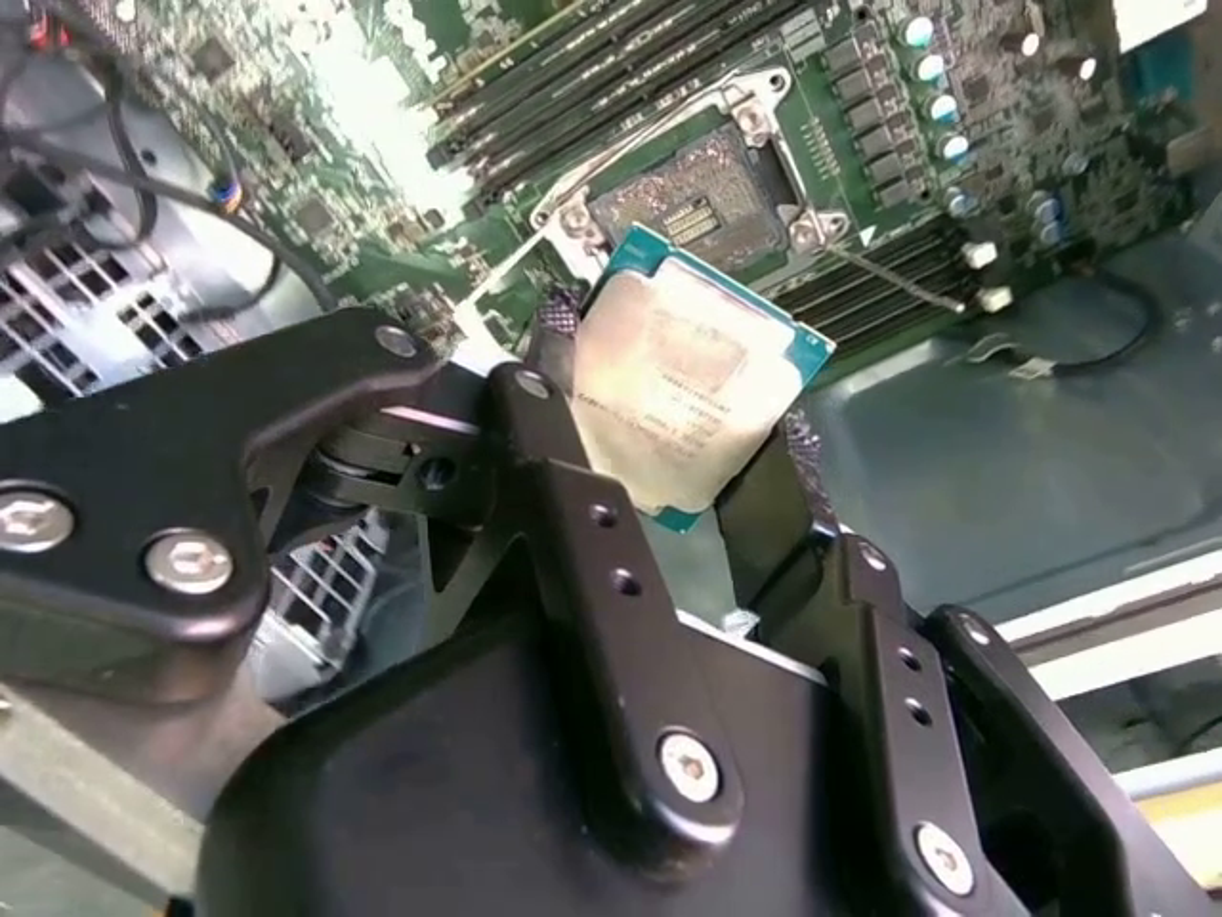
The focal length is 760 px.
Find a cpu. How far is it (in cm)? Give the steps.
Location: (692, 383)
Edge pixels: (578, 327), (763, 442)
Size in pixels = sqrt((763 - 578)**2 + (442 - 327)**2) = 218 px
Physical size ~ 4.3 cm
Distance from the camera = focal length * physical size / size in pixels = 760 * 4.3 / 218 = 15.0 cm
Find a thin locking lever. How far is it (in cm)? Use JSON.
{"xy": [900, 285], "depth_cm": 29.2}
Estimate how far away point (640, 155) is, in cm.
26.7
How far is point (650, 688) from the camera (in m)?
0.067
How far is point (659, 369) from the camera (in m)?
0.141
